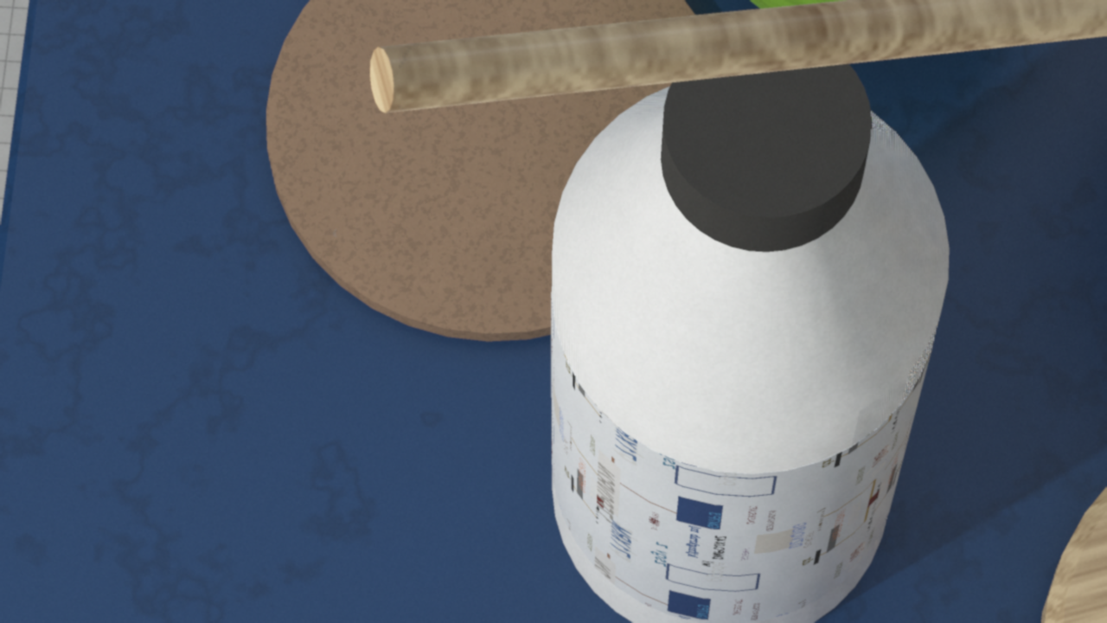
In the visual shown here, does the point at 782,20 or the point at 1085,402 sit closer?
the point at 782,20

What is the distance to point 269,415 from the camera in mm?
699

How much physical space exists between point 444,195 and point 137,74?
0.213 feet

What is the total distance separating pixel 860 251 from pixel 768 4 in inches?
5.55

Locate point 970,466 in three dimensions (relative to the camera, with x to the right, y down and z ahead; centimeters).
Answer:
(7.7, 2.9, 69.6)

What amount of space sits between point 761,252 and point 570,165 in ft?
0.531

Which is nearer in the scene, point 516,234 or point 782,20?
point 782,20

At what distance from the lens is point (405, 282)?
2.312 ft

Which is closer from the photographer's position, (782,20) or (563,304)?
(782,20)

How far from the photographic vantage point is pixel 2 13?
5.719 ft

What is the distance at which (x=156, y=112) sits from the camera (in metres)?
0.722

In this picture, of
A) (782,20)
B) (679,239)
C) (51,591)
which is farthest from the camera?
(51,591)

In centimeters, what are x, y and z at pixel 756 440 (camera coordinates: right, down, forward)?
(3.1, 2.0, 57.9)

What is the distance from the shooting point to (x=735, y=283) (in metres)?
0.559

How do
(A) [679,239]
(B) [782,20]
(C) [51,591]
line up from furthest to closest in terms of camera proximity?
(C) [51,591] → (A) [679,239] → (B) [782,20]

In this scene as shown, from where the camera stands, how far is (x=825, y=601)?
67.7cm

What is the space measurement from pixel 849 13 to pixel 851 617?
34.0cm

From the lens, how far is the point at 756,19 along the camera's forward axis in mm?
353

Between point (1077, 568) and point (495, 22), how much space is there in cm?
15.3

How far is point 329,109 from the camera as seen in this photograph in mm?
718

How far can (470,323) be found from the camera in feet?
2.303

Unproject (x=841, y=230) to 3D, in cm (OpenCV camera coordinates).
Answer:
(4.2, -1.2, 55.9)

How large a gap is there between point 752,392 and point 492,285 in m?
0.140
